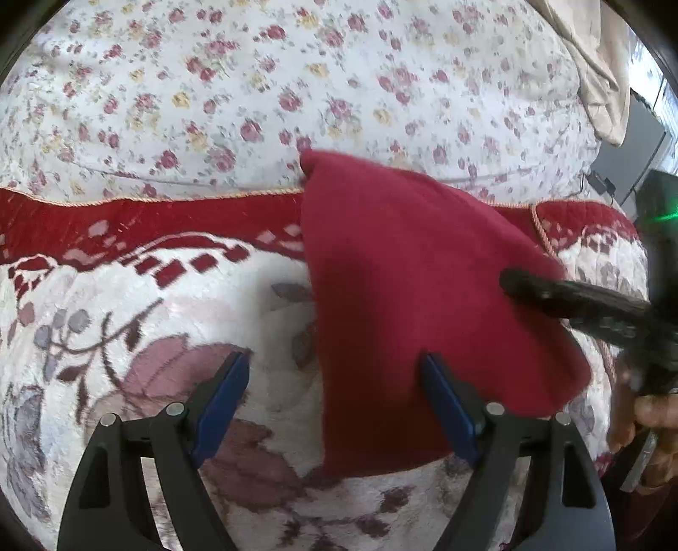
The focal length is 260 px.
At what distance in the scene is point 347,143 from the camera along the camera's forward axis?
0.29 metres

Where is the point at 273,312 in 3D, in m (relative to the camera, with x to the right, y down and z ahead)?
(-0.045, 0.020, 0.184)

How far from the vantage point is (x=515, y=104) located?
32.9 centimetres

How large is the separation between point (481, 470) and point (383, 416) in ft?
0.21

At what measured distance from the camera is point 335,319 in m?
0.13

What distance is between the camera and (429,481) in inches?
4.80

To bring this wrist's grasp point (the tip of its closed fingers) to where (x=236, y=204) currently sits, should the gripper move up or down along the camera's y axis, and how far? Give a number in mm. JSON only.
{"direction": "up", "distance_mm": 128}

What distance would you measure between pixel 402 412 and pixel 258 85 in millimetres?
344

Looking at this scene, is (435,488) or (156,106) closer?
(435,488)

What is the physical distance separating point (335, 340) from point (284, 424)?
0.202ft

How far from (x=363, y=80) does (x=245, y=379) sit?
351 mm

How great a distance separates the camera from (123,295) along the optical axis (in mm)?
164

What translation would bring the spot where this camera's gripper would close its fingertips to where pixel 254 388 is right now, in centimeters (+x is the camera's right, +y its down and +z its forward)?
(-5.0, 2.9, 1.5)

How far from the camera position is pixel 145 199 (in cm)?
26.5

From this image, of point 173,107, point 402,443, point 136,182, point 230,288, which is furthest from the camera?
point 136,182

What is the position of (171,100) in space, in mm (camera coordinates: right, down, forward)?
(-202, -227, 212)

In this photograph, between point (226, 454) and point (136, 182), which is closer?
point (226, 454)

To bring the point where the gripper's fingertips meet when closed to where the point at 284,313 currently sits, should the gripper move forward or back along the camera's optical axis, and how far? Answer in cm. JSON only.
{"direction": "forward", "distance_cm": 5.4}

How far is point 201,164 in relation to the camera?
264 mm

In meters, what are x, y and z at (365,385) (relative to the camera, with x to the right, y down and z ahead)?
(0.014, 0.047, 0.115)

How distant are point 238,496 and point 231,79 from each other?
389mm

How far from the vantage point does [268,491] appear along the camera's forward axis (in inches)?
4.19

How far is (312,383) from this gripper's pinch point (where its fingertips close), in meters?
0.04

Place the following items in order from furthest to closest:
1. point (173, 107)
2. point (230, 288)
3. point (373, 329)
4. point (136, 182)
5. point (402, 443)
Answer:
point (136, 182), point (173, 107), point (230, 288), point (373, 329), point (402, 443)

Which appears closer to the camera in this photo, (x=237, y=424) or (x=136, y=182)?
(x=237, y=424)

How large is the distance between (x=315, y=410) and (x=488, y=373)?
101mm

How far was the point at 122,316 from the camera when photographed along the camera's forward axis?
0.15m
